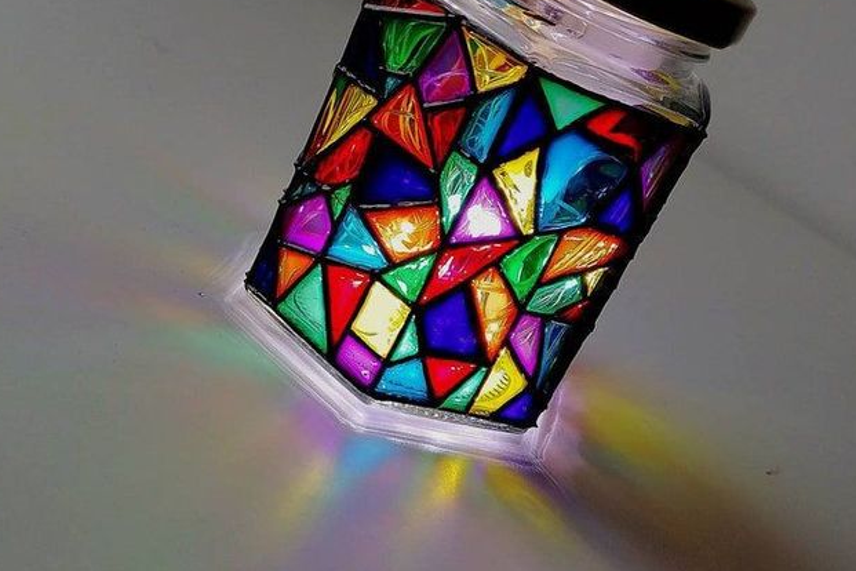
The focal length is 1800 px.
**is the blue glass piece at (x=575, y=181) over 30mm wide
Reply YES or NO.**
NO.

**Estimate the physical length of the blue glass piece at (x=575, y=181) from the picture.**
18mm.

**please estimate depth for the triangular glass shard at (x=308, y=309)**
350mm.

**How long would the yellow glass piece at (x=494, y=309) be if I held it up to a ruler?**
17mm.

**What would a ruler say the red glass piece at (x=462, y=265) is, lengthwise?**
20mm.

**Next, the distance between the blue glass piece at (x=575, y=181) and the yellow glass piece at (x=494, y=309).**
30mm.

